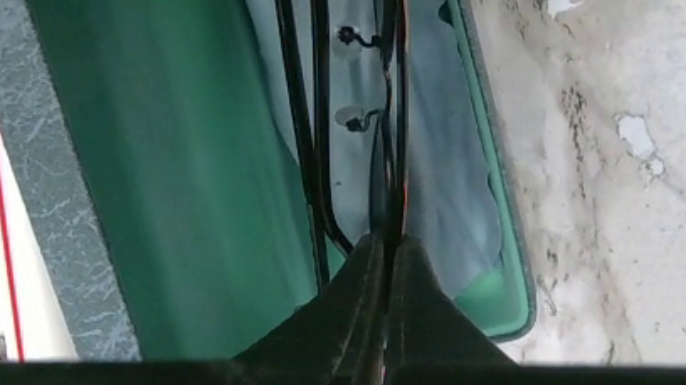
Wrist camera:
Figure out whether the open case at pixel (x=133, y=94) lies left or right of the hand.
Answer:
left
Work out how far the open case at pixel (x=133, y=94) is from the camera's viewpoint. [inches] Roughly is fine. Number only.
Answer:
6
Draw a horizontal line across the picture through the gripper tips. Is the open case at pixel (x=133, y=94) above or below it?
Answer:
above
